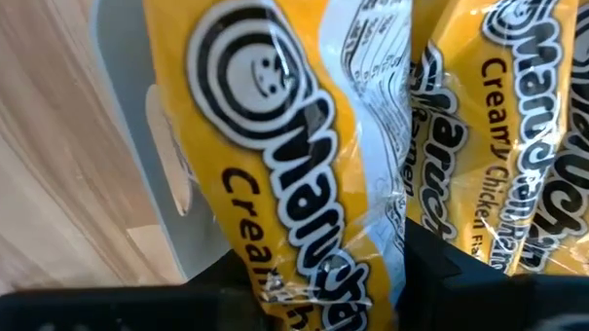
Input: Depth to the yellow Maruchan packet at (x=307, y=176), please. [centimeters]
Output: about 5.4 cm
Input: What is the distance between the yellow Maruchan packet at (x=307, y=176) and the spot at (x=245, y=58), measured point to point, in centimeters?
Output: about 2.1 cm
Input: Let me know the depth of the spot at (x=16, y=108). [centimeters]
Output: about 17.4 cm
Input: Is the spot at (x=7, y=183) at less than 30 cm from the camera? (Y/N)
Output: Y
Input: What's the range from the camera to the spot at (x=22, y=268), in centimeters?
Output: about 24.0 cm
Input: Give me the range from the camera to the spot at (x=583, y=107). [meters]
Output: about 0.080 m
